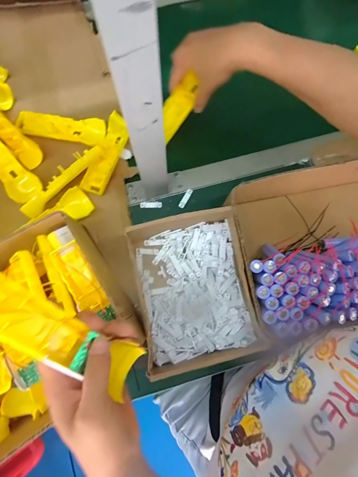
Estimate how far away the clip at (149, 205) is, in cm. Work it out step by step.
Opposite edges: (139, 205), (162, 204)
True size ≈ 4.1 cm
Apparent size = √((162 − 139)² + (205 − 204)²) = 23 px
Focal length ≈ 250 px
Depth = focal length × true size / apparent size = 250 × 4.1 / 23 = 44.6 cm
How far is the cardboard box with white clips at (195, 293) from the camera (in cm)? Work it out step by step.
Opposite edges: (170, 217), (212, 366)
True size ≈ 23.3 cm
Apparent size = √((212 − 170)² + (366 − 217)²) = 155 px
Depth = focal length × true size / apparent size = 250 × 23.3 / 155 = 37.6 cm
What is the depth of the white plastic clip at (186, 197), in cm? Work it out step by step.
Opposite edges: (191, 189), (180, 208)
True size ≈ 3.9 cm
Apparent size = √((191 − 180)² + (208 − 189)²) = 22 px
Depth = focal length × true size / apparent size = 250 × 3.9 / 22 = 44.3 cm
